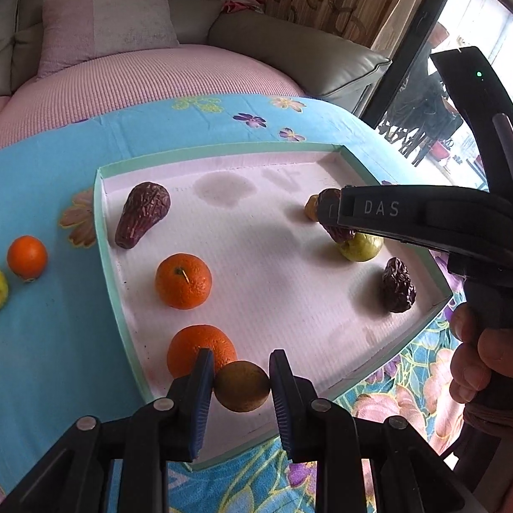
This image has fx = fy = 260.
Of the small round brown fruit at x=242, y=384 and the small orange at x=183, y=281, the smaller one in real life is the small round brown fruit.
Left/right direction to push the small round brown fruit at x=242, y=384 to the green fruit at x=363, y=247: right.
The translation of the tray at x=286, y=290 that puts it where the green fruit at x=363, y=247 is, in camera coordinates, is 6.9 cm to the right, 3.7 cm up and 0.2 cm forward.
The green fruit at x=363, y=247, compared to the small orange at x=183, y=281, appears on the right side in the image.
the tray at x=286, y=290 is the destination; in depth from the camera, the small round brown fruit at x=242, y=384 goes farther
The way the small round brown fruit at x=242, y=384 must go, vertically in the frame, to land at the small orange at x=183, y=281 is up.
